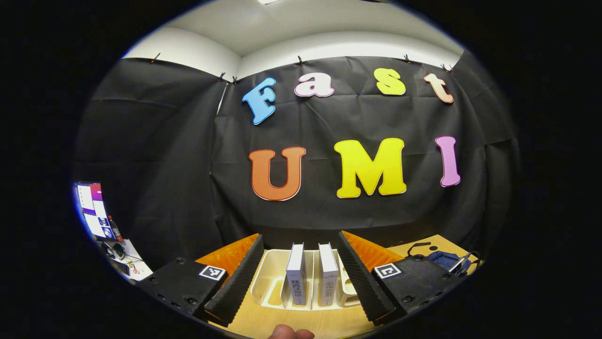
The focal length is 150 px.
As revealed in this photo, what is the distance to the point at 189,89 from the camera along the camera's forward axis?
0.59 meters

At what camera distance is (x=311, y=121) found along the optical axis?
0.69m

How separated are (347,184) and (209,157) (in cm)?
78.5

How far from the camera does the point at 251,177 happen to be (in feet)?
2.48

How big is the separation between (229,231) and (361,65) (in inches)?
55.33

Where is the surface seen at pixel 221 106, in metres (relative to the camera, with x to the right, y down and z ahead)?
(-0.544, -0.508, 0.828)

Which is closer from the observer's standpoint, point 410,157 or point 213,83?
point 410,157

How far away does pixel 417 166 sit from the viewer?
0.55 meters

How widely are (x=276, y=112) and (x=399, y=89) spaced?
2.284 feet

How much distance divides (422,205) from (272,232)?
0.78 m

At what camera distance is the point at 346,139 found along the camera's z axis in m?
0.63

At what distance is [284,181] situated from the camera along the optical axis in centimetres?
71.3

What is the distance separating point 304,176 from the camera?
0.69m

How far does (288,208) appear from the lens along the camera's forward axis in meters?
0.70

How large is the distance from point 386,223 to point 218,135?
1082mm

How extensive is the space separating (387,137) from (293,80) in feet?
2.12

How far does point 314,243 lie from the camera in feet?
2.19

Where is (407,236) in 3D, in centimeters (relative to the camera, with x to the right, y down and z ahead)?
(55.8, 38.1, 55.7)

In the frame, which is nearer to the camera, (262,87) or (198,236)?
(198,236)

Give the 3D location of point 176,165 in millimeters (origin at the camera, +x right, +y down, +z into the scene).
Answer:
(-658, -41, 585)

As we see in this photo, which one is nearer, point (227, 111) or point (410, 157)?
point (410, 157)
